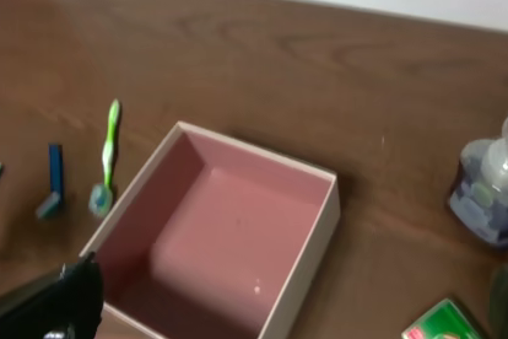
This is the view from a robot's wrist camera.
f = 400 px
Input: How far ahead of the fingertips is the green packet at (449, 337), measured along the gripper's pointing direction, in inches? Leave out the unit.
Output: 6.8
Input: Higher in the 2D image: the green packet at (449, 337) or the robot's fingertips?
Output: the robot's fingertips
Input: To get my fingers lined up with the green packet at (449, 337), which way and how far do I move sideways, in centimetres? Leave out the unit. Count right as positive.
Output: 13.7
